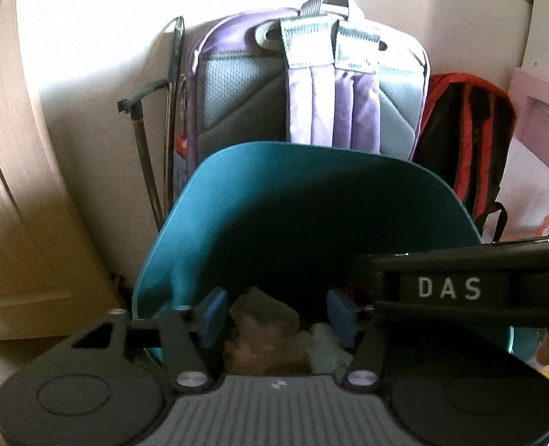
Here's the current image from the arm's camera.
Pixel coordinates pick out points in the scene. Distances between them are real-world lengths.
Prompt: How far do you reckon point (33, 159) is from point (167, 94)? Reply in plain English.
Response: Around 0.282 m, point to point.

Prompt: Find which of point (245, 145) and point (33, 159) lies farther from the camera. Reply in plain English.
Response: I think point (33, 159).

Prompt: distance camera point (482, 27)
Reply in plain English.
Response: I'd say 0.365 m.

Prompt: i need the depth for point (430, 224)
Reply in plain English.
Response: Depth: 0.242 m.

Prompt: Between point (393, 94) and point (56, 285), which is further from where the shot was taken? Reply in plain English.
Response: It's point (56, 285).

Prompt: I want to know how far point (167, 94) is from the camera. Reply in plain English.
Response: The camera is 0.435 m from point (167, 94).

